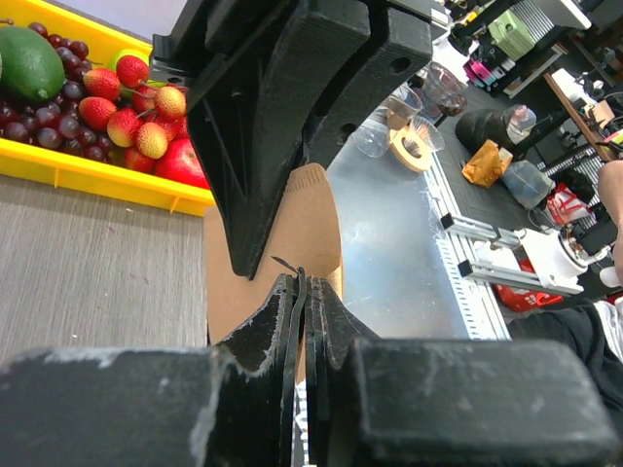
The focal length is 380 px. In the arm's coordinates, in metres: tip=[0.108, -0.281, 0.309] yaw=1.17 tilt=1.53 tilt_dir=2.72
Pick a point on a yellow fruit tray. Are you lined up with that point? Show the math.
Yellow fruit tray: at (22, 161)
Where the gripper would land if lowered straight down: (152, 423)
Offset right in the picture ≈ -0.187 m
Offset up in the picture ≈ 0.213 m
Picture right, in the arm's axes = (cos(yaw), sin(yaw)) = (cos(1.17), sin(1.17)) = (0.390, 0.921)
Picture up, in the arm's axes = (-sin(yaw), cos(yaw)) = (-0.921, 0.390)
Move = offset right · picture right + offset up · picture up = -0.187 · (0.390, 0.921) + 0.213 · (-0.921, 0.390) = (-0.269, -0.089) m
New position = tip + move = (0.108, -0.281) + (-0.269, -0.089) = (-0.161, -0.370) m
Length of the move = √((-0.269)² + (-0.089)²) = 0.283 m
Lined up (within 0.02 m)? 0.283 ≥ 0.02, so no
